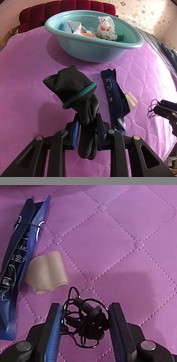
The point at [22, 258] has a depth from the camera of 178 mm.
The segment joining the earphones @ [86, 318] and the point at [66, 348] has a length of 68 mm.
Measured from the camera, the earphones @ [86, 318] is 118 mm away.
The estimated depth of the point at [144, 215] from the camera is 197 mm.
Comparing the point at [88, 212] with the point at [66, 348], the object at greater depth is the point at [88, 212].
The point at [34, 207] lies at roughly 194 mm from the camera.
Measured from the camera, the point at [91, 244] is 195 mm away.
